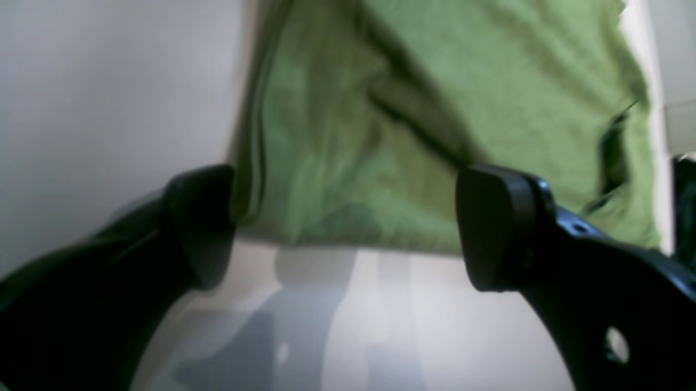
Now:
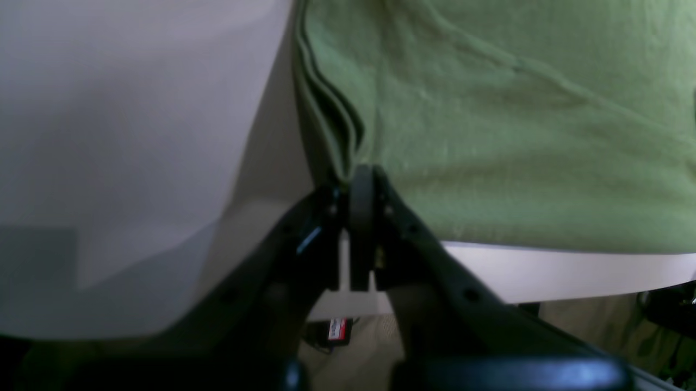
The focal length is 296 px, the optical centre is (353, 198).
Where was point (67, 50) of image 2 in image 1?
out of view
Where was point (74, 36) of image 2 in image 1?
out of view
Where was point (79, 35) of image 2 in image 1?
out of view
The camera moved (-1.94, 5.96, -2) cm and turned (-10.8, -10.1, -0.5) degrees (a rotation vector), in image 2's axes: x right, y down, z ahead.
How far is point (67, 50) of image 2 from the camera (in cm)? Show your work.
Same point in image 1: out of view, so can't triangulate
Depth: about 9.6 cm
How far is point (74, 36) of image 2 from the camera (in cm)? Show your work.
Same point in image 1: out of view, so can't triangulate
Depth: about 9.6 cm
